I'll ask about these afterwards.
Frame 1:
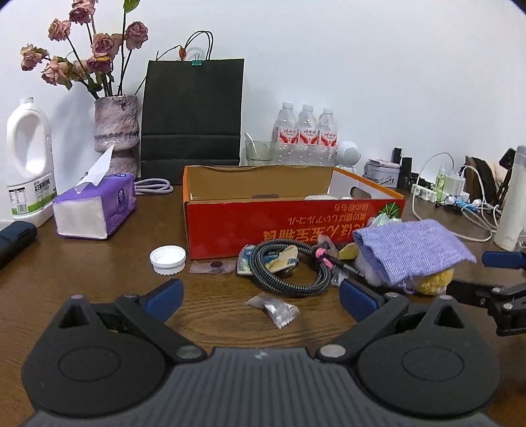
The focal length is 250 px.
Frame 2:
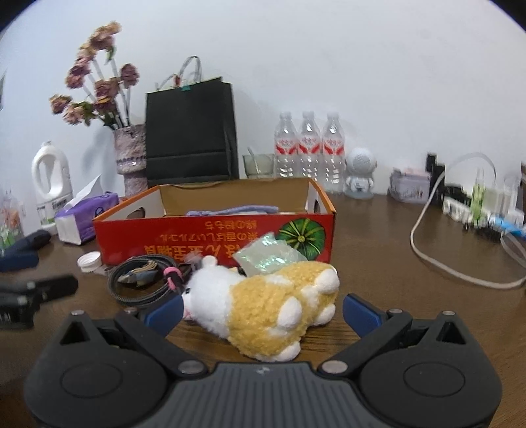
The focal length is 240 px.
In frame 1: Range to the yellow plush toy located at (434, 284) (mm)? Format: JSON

{"result_mm": 211}

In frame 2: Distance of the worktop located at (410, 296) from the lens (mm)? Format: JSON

{"result_mm": 227}

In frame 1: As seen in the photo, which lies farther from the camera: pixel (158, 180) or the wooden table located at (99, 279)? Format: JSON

{"result": "pixel (158, 180)"}

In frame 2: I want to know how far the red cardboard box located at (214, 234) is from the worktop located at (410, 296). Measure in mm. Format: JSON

{"result_mm": 235}

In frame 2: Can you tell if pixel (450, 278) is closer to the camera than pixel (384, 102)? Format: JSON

{"result": true}

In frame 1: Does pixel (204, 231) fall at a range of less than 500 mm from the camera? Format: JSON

{"result": true}

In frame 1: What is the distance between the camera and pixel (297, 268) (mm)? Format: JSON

{"result_mm": 280}

